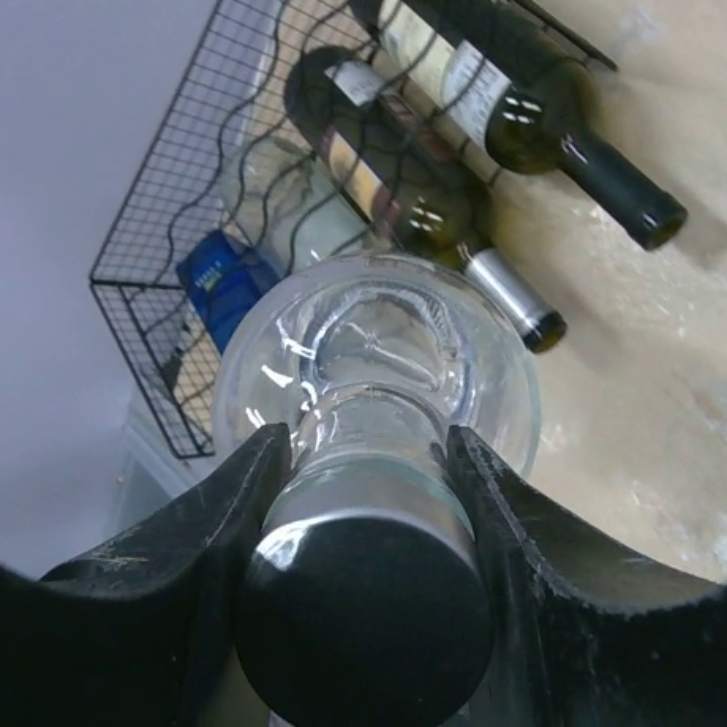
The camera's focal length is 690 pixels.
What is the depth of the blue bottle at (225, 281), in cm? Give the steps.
Physical size ≈ 7.4 cm
Opposite edges: (196, 311), (255, 252)
Size in the image = √((255 − 196)² + (311 − 252)²) = 83 px
Distance = focal length × physical size ÷ size in the image = 690 × 7.4 ÷ 83 = 61.5 cm
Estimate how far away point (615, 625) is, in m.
0.06
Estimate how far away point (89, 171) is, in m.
0.65
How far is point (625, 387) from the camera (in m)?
0.43
